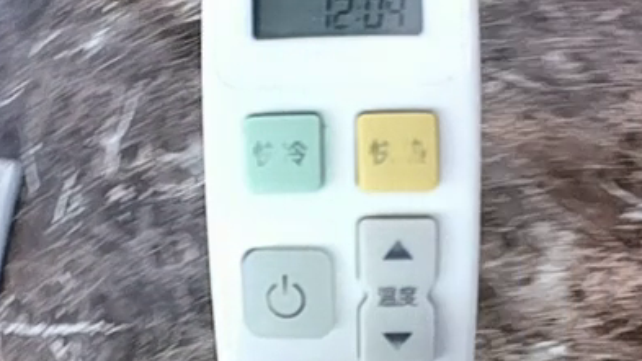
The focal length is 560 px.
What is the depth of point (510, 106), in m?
0.26
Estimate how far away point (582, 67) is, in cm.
24.7
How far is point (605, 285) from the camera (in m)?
0.23
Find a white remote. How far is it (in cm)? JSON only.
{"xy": [340, 54], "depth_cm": 6.2}
